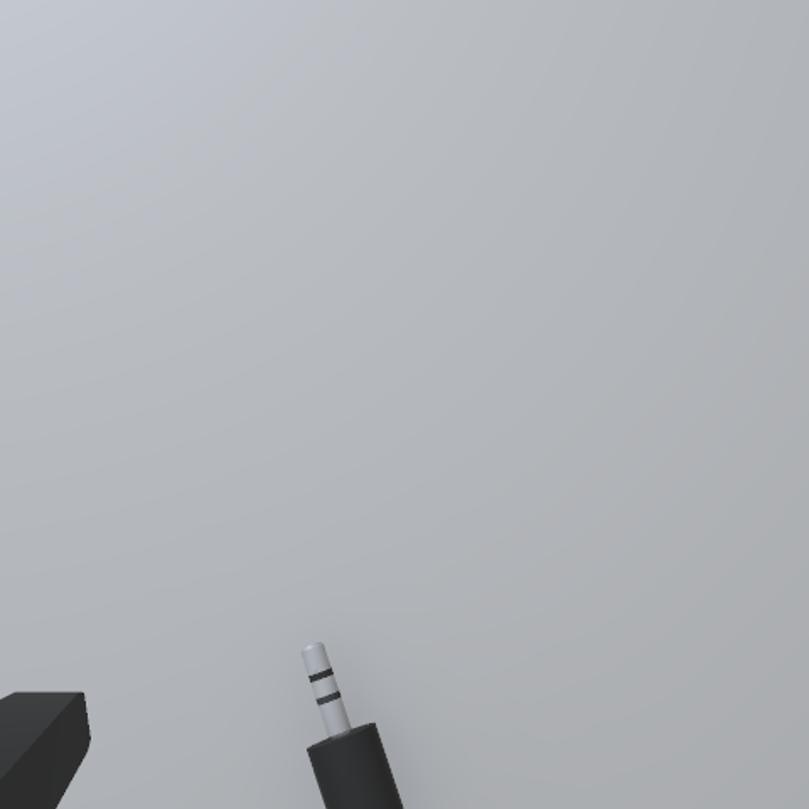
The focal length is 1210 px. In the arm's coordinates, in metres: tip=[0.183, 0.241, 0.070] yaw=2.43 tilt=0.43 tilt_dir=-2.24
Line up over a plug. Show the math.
Plug: at (346, 750)
Where the gripper would land: (558, 642)
Gap right in the picture ≈ -0.029 m
Gap up in the picture ≈ -0.015 m
Picture right, in the arm's axes = (cos(yaw), sin(yaw)) = (cos(2.43), sin(2.43)) = (-0.757, 0.653)
Picture up, in the arm's axes = (-sin(yaw), cos(yaw)) = (-0.653, -0.757)
Move = gap right * picture right + gap up * picture up = -0.029 * (-0.757, 0.653) + (-0.015) * (-0.653, -0.757) = (0.032, -0.008) m
Target = tip + move = (0.183, 0.241) + (0.032, -0.008) = (0.215, 0.233) m
Distance to move = sqrt(0.032^2 + (-0.008)^2) = 0.033 m
Lined up before moving (within 0.02 m)? 0.033 >= 0.02, so no
